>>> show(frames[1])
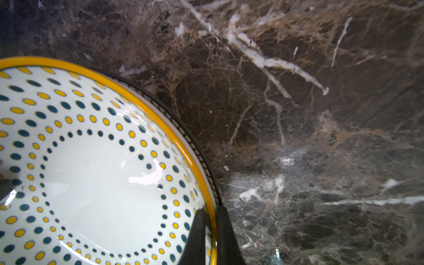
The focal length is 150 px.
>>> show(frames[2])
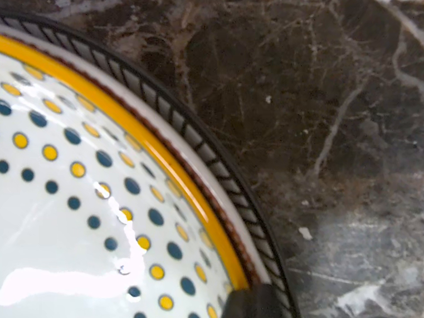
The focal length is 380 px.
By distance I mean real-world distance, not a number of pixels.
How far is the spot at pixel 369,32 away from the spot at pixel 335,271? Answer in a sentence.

My estimate is 3.3 in.

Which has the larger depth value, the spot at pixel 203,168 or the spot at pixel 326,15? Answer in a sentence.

It's the spot at pixel 326,15.

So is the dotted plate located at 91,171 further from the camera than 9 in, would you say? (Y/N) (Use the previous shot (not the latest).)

N.

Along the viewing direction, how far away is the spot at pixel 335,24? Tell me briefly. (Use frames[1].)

About 3.8 in.

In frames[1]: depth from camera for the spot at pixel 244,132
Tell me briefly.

4.9 in from the camera.

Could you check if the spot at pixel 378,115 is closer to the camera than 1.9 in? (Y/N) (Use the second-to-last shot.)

N.

